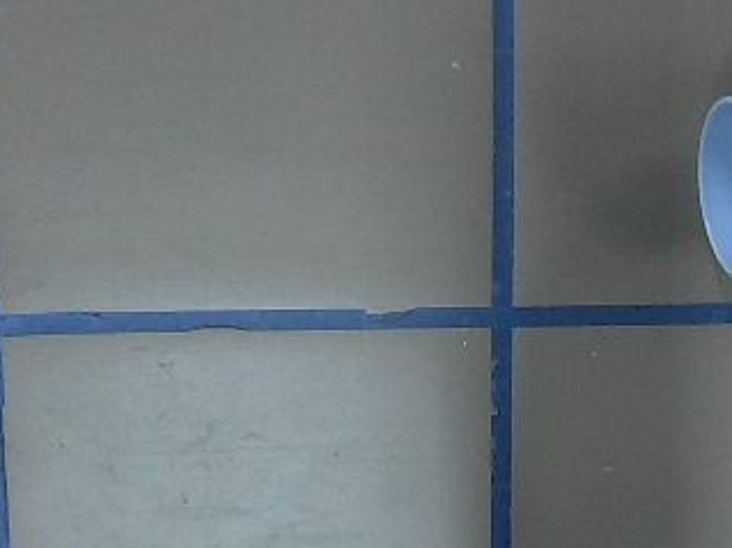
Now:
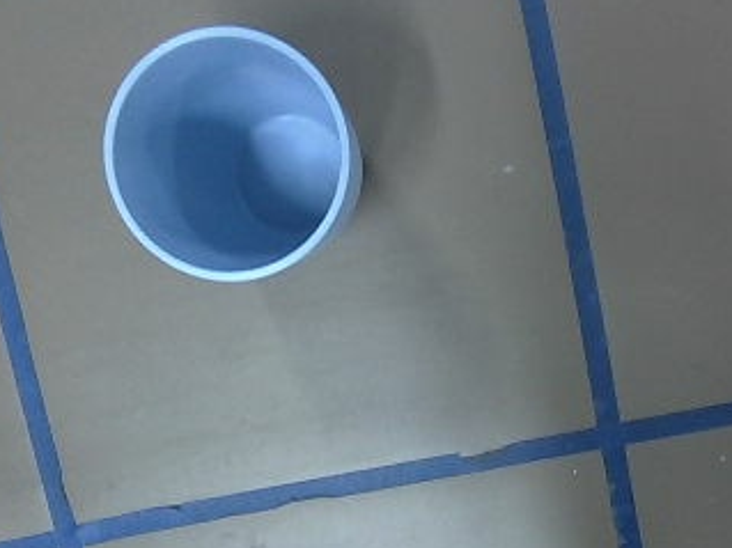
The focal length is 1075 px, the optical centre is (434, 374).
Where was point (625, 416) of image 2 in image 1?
[517, 301]
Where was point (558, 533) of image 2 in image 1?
[440, 396]
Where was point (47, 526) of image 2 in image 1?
out of view
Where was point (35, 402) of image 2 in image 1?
out of view
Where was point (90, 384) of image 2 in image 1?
[38, 186]
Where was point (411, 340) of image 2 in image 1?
[341, 200]
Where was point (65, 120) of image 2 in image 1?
out of view
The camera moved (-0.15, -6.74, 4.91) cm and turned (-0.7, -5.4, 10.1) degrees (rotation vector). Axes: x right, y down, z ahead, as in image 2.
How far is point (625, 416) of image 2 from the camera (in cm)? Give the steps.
Same point in image 1: (517, 301)
Lens distortion: small
Corrected for the turn = (517, 301) rotated by (0.7, 5.4, -10.1) degrees = (604, 264)
Disparity in y = 264 - 416 = -152 px
Pixels from centre = 264 - 374 = -110 px
Depth = (focal length × move down - pixels from centre × move ahead) / disparity = (1075 × (-6.74) - (-110) × 4.91) / (-152) = (-7245.5 - (-540.1)) / (-152) = -6705.4 / (-152) = 44.1 cm
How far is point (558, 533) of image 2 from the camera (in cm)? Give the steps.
Same point in image 1: (440, 396)
Lens distortion: small
Corrected for the turn = (440, 396) rotated by (0.7, 5.4, -10.1) degrees = (544, 373)
Disparity in y = 373 - 533 = -160 px
Pixels from centre = 373 - 374 = -1 px
Depth = (focal length × move down - pixels from centre × move ahead) / disparity = (1075 × (-6.74) - (-1) × 4.91) / (-160) = (-7245.5 - (-4.91)) / (-160) = -7240.59 / (-160) = 45.3 cm
